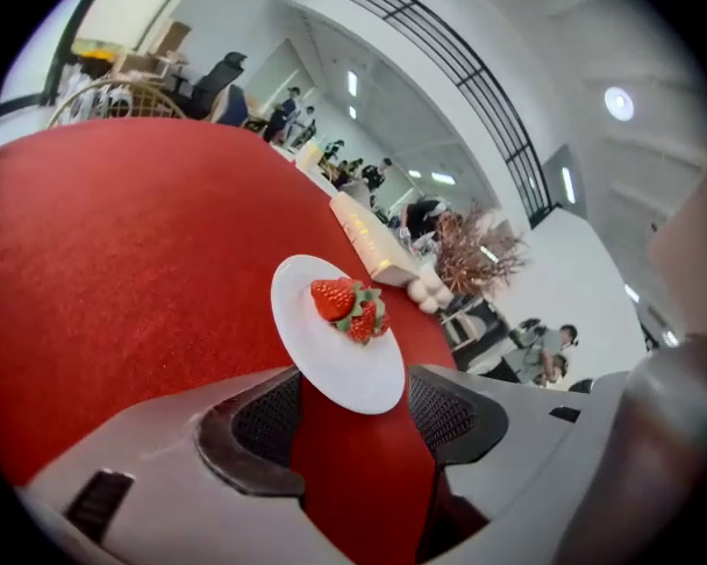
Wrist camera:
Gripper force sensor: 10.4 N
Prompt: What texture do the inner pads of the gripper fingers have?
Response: The dark pads have a fine, grid-like textured surface.

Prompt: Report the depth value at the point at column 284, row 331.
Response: It's 10.8cm away.

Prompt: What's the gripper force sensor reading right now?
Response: The gripper force sensor reads 10.4 N.

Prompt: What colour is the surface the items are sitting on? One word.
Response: Red

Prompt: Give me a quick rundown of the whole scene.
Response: An open gripper is pointed at a white plate of strawberries on a red-covered table. A long pale box, some white round objects and a dried-looking branchy decoration sit beyond the plate. Several people, chairs and ceiling lights are visible in the large white room behind.

